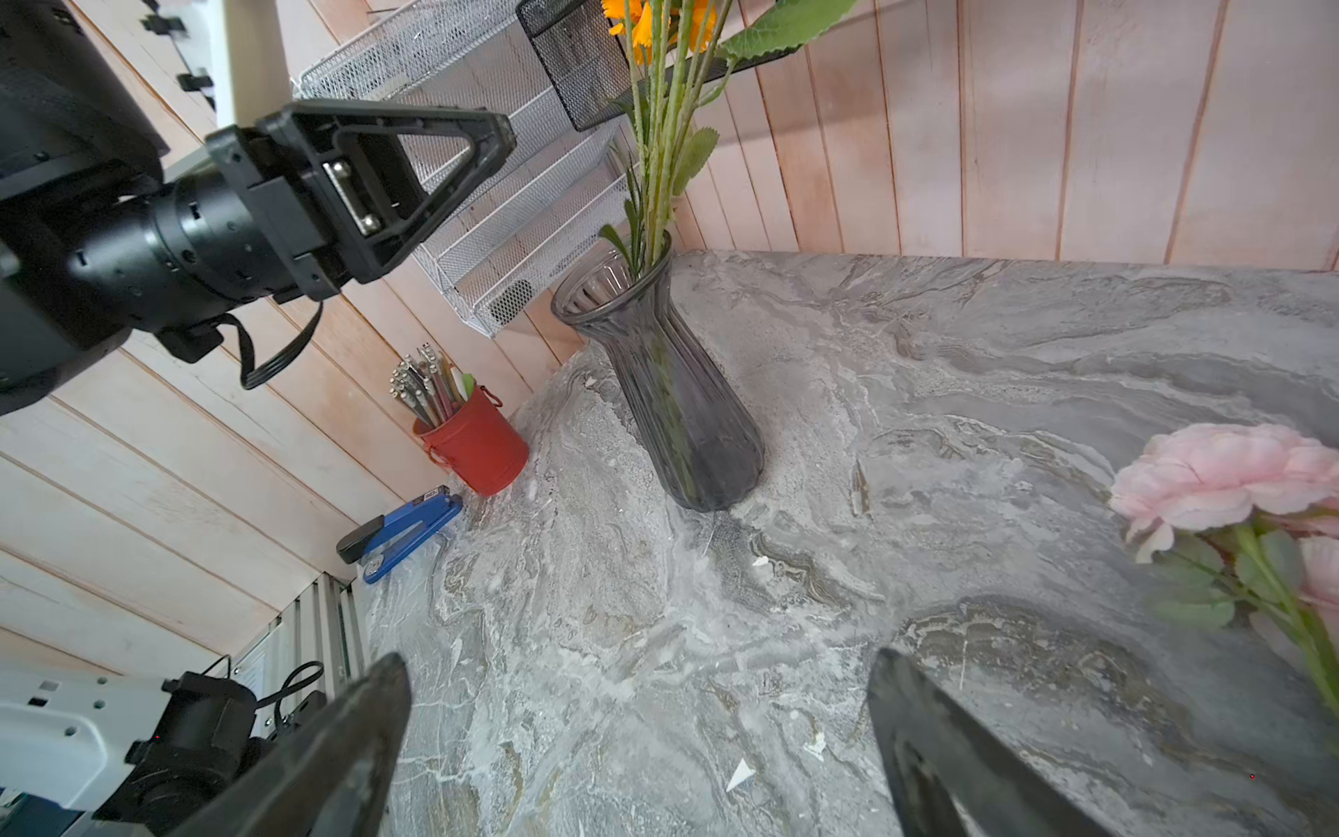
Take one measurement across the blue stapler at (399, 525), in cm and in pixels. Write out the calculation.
Actual span ≈ 15.1 cm
Edges: (355, 562), (445, 489)
Apparent span = √((445 − 355)² + (562 − 489)²) = 116 px
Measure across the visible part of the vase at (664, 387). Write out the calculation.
Actual span ≈ 22.2 cm
Edges: (598, 256), (725, 508)
Apparent span = √((725 − 598)² + (508 − 256)²) = 282 px
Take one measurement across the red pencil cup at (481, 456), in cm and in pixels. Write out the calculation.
Actual span ≈ 11.2 cm
Edges: (456, 413), (501, 489)
Apparent span = √((501 − 456)² + (489 − 413)²) = 88 px
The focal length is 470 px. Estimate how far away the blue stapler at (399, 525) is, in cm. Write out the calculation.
Distance from the camera = focal length × actual span ÷ apparent span = 470 × 15.1 ÷ 116 = 61.2 cm
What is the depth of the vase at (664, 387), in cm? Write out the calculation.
Distance from the camera = focal length × actual span ÷ apparent span = 470 × 22.2 ÷ 282 = 37.0 cm
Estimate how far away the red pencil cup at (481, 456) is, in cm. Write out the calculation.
Distance from the camera = focal length × actual span ÷ apparent span = 470 × 11.2 ÷ 88 = 59.8 cm
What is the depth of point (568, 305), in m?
0.345
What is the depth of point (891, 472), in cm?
36.7
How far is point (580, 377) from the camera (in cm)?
71.9
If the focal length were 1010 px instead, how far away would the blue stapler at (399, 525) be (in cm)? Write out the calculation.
Distance from the camera = focal length × actual span ÷ apparent span = 1010 × 15.1 ÷ 116 = 131.5 cm
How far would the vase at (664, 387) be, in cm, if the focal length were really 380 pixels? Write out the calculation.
Distance from the camera = focal length × actual span ÷ apparent span = 380 × 22.2 ÷ 282 = 29.9 cm
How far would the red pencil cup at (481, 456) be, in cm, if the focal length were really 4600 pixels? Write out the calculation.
Distance from the camera = focal length × actual span ÷ apparent span = 4600 × 11.2 ÷ 88 = 585.5 cm
